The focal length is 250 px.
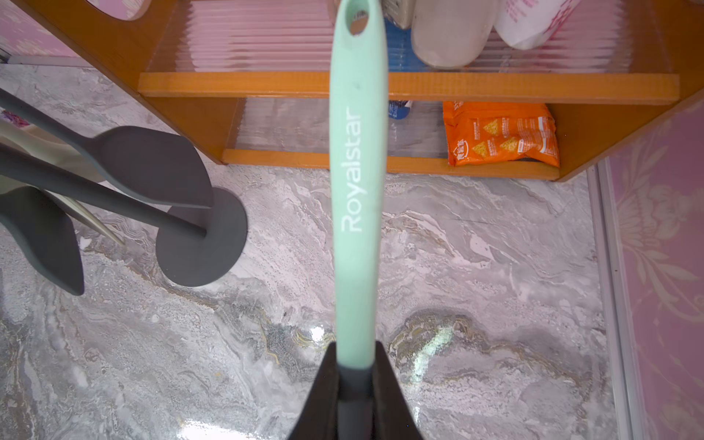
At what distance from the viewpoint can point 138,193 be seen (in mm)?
215

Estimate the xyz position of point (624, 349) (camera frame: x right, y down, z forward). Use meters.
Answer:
(0.328, 0.150, 0.296)

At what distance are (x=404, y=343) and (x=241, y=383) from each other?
210 mm

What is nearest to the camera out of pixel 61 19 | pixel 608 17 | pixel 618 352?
pixel 61 19

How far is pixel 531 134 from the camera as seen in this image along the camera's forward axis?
0.307m

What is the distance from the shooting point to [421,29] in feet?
0.689

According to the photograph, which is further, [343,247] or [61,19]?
[61,19]

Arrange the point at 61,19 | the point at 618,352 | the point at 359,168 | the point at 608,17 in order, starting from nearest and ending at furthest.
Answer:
the point at 359,168, the point at 61,19, the point at 608,17, the point at 618,352

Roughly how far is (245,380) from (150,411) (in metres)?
0.127

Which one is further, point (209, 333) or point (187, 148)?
point (209, 333)

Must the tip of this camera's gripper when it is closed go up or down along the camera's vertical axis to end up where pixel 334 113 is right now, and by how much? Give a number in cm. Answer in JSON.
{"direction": "up", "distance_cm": 7.4}

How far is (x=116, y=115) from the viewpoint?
454 millimetres

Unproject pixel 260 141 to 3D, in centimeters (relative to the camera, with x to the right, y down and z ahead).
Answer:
(-15.0, -11.3, 40.2)

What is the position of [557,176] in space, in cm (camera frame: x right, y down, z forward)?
(26.3, -4.6, 31.7)

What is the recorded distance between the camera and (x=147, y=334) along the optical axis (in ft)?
1.107

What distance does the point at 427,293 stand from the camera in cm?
31.7

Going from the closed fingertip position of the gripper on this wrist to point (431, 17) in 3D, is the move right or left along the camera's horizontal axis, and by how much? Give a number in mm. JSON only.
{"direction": "right", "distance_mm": 63}

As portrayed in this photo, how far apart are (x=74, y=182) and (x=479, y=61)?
1.168ft

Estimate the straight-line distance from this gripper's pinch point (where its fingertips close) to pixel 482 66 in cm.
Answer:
23.5

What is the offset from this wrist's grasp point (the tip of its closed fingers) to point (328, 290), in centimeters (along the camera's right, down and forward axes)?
(-3.3, 4.3, 23.4)

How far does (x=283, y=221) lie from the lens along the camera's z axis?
1.189 feet

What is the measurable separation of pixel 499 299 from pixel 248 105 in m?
0.467

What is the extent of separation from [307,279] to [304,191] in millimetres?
120

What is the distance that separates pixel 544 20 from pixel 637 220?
1.033ft

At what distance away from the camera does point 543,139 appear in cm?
30.2

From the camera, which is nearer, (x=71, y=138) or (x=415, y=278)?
(x=71, y=138)

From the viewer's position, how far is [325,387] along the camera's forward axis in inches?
2.79
